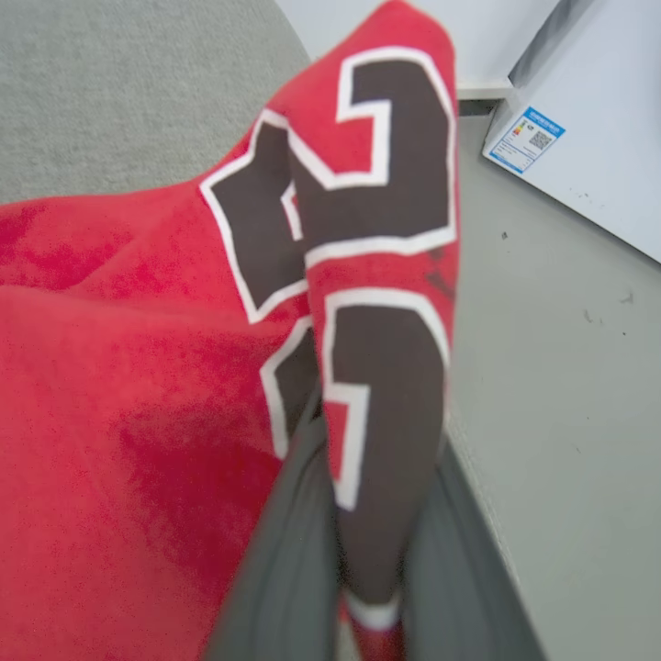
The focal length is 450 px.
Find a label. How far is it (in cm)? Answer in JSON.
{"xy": [534, 131], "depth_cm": 63.3}
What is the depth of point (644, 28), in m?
0.488
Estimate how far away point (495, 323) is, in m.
0.596
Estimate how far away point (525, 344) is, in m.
0.595
